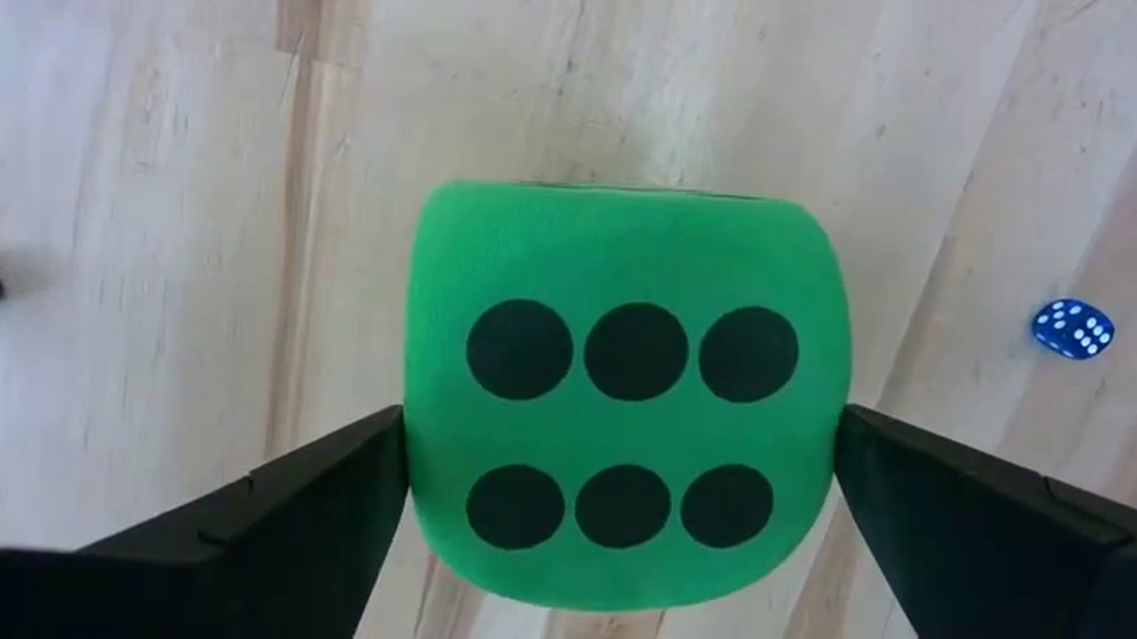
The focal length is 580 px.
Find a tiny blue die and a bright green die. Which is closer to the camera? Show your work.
Tiny blue die: at (1072, 327), depth ≈ 17.3 cm
Bright green die: at (620, 409), depth ≈ 9.3 cm
Comparison: 9.3 < 17.3
Closer to the camera: bright green die
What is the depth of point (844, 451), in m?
0.101
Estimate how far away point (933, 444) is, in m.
0.085
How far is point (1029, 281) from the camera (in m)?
0.175
